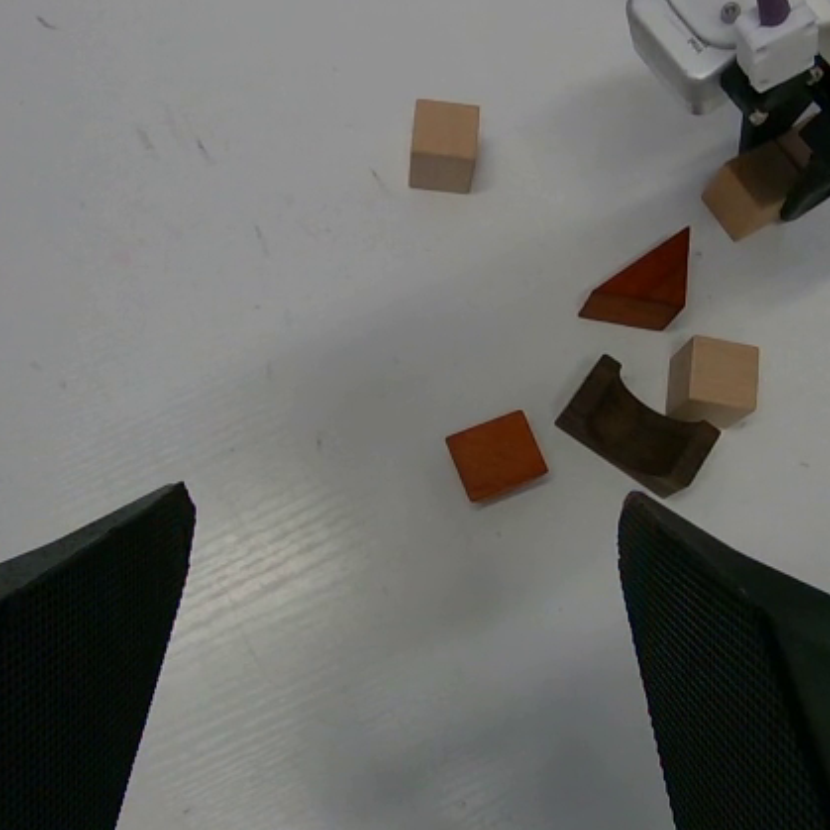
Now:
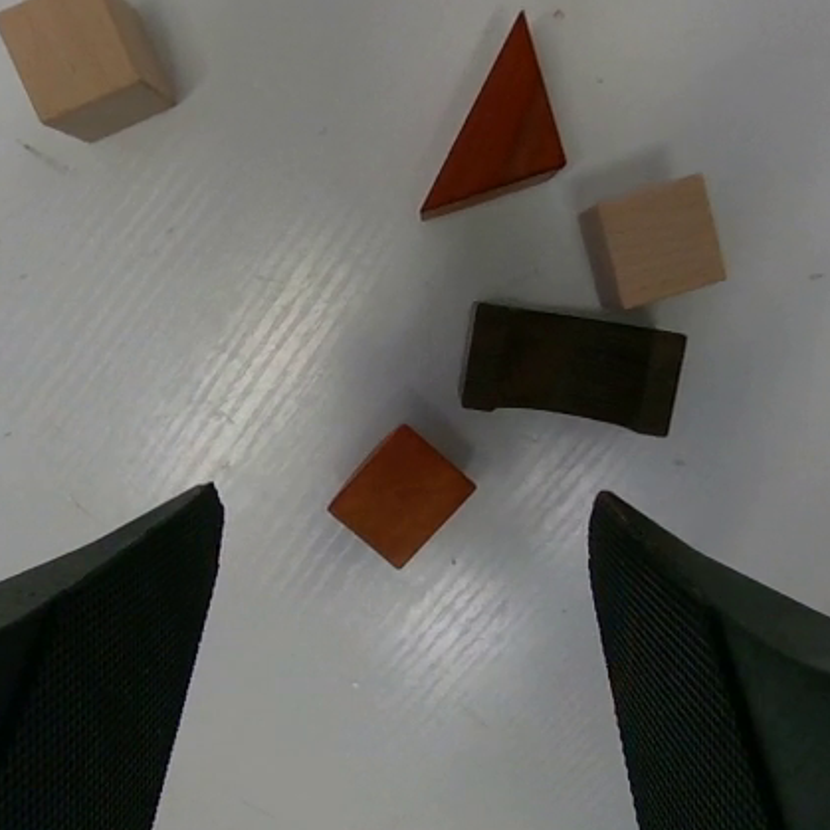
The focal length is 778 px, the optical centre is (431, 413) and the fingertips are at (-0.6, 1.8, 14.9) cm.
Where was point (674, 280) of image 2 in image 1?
[725, 395]
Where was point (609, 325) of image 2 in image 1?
[668, 419]
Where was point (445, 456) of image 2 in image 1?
[537, 443]
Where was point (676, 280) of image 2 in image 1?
[726, 396]
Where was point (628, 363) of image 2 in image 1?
[675, 439]
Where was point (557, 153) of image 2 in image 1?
[681, 300]
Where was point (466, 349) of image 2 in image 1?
[578, 383]
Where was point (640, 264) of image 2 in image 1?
[707, 377]
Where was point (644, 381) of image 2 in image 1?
[683, 451]
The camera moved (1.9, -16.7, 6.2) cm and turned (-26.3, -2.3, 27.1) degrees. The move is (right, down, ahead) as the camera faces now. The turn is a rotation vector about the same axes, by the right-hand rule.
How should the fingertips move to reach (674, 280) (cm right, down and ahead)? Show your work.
Same point in image 1: (725, 395)
Lens distortion: small
Without the rotation = (725, 395) rotated by (26.3, 2.3, -27.1) degrees = (673, -162)
Disparity in y = -162 - 280 = -442 px
Pixels from centre = -162 - 413 = -575 px
Depth = (focal length * move down - pixels from centre * move ahead) / disparity = (778 * (-16.7) - (-575) * 6.2) / (-442) = (-12992.6 - (-3565)) / (-442) = -9427.6 / (-442) = 21.3 cm
Right of the camera = (x - centre x) * depth / focal length = (674 - 431) * 21.3 / 778 = 6.7 cm
Down from the camera = (y - centre y) * depth / focal length = (280 - 413) * 21.3 / 778 = -3.6 cm
Offset = (right, down, depth) - fingertips = (6.7, -3.6, 21.3) - (-0.6, 1.8, 14.9) = (7.3, -5.4, 6.4) cm
Between the fingers? no
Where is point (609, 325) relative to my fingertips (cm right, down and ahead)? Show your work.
Same point in image 1: (668, 419)
Lens distortion: small
Without the rotation = (668, 419) rotated by (26.3, 2.3, -27.1) degrees = (619, -96)
Disparity in y = -96 - 325 = -421 px
Pixels from centre = -96 - 413 = -509 px
Depth = (focal length * move down - pixels from centre * move ahead) / disparity = (778 * (-16.7) - (-509) * 6.2) / (-421) = (-12992.6 - (-3155.8)) / (-421) = -9836.8 / (-421) = 23.4 cm
Right of the camera = (x - centre x) * depth / focal length = (609 - 431) * 23.4 / 778 = 5.4 cm
Down from the camera = (y - centre y) * depth / focal length = (325 - 413) * 23.4 / 778 = -2.6 cm
Offset = (right, down, depth) - fingertips = (5.4, -2.6, 23.4) - (-0.6, 1.8, 14.9) = (6.0, -4.4, 8.5) cm
Between the fingers? no
